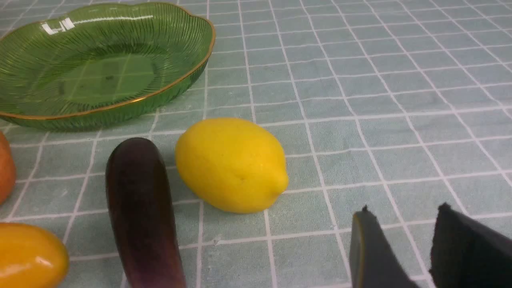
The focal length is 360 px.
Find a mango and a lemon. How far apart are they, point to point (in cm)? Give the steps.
Mango: at (27, 256), depth ~ 20.4 cm
Lemon: at (230, 164), depth ~ 23.5 cm
Gap across the image ~ 12.2 cm
Depth gap = 23.5 - 20.4 = 3.1 cm
Total distance = sqrt(gap across the image**2 + depth gap**2) = sqrt(12.2**2 + 3.1**2) = 12.6 cm
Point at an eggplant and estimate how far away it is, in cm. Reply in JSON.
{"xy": [140, 208], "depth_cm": 21.8}
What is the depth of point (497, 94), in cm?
36.3
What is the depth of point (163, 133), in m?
0.347
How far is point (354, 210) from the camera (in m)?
0.273
